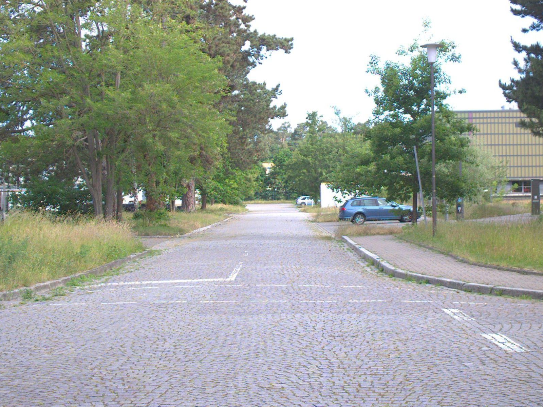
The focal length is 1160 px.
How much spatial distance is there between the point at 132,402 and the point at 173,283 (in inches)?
455

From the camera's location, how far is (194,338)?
12025 millimetres

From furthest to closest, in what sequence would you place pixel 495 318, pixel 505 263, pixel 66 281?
pixel 505 263 → pixel 66 281 → pixel 495 318

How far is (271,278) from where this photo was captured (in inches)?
820

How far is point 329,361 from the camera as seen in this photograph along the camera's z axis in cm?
1043

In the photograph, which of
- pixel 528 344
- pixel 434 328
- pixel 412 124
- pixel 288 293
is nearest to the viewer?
pixel 528 344

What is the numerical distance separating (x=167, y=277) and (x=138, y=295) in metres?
3.98

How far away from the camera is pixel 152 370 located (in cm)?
978

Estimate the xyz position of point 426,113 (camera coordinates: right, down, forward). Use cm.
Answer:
(575, -333, 4316)

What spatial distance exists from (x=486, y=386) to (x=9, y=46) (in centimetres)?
4175

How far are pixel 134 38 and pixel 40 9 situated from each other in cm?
426

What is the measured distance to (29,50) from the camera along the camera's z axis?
4473 centimetres

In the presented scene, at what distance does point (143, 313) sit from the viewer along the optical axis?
14.8 meters

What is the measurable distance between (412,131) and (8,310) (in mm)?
28536

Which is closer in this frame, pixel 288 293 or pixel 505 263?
pixel 288 293

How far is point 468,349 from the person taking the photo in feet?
36.0

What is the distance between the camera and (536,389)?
863cm

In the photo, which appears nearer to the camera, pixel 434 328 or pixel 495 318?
pixel 434 328

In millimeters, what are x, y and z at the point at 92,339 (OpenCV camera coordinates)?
(-1857, 1405, 12047)

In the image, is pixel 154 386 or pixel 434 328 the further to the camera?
pixel 434 328

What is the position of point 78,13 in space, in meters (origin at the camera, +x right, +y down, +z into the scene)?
(-7.67, -7.50, 46.11)

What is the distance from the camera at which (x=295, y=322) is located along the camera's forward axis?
1361 cm

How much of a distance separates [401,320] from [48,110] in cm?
4142
